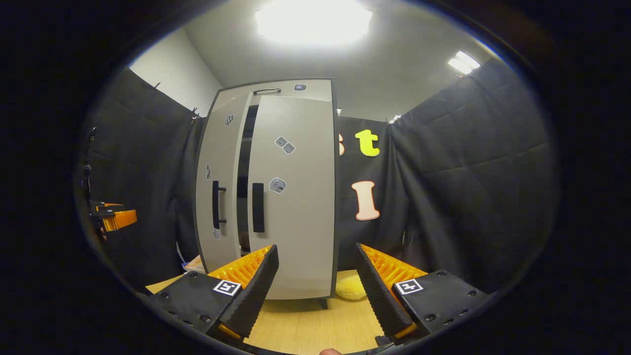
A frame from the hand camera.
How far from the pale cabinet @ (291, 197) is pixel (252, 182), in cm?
Just about 11.0 centimeters.
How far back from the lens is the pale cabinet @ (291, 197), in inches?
Somewhere near 16.1 inches.
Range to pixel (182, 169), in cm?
That's 91.2 centimeters.
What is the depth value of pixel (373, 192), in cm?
Looks like 118.4 centimeters.
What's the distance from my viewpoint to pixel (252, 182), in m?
Looks like 0.382 meters.
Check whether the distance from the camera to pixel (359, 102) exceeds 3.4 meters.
no
